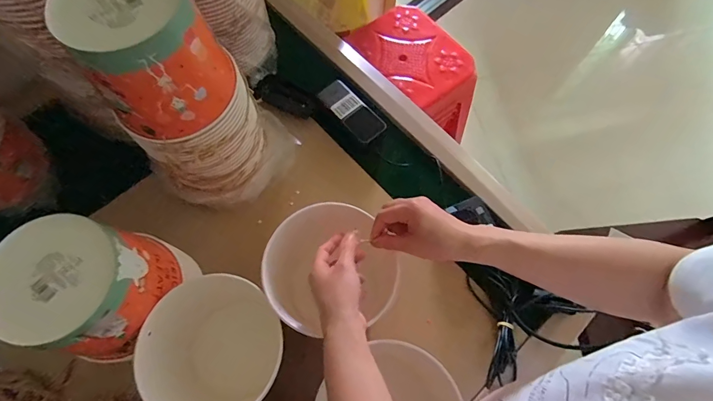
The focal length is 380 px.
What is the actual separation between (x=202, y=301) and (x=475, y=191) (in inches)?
17.51

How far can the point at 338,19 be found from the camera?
1174 mm

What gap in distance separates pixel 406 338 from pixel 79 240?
16.75 inches

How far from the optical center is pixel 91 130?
0.634m

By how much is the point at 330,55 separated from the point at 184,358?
0.569 meters

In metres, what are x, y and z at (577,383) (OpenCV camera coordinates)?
(0.174, 0.144, 0.301)

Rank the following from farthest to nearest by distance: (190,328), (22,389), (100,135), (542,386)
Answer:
(100,135), (22,389), (190,328), (542,386)

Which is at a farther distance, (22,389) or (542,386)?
(22,389)

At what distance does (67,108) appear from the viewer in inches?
23.52

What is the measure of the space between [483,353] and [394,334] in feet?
0.424

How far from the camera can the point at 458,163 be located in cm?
65.5

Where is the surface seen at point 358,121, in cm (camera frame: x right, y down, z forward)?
(0.4, -13.4, 64.9)

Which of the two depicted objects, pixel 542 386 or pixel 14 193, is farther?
pixel 14 193

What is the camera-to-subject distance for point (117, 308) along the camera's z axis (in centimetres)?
38.7

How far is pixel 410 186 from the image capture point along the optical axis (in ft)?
2.162

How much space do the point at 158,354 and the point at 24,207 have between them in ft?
1.214

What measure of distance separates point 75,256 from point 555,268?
0.492 meters

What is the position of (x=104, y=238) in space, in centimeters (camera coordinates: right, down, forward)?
(-26.3, 4.0, 40.0)

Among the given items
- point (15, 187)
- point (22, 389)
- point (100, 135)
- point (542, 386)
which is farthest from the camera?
point (100, 135)

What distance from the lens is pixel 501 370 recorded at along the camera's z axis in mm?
523

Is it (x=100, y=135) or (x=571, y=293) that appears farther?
(x=100, y=135)

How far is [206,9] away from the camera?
594mm

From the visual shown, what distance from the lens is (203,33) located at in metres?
0.419
